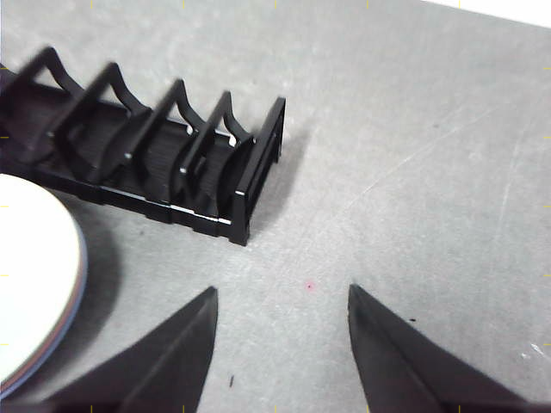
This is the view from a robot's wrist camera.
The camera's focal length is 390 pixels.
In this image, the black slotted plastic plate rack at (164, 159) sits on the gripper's left.
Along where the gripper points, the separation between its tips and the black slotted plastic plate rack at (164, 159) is 28.3 cm.
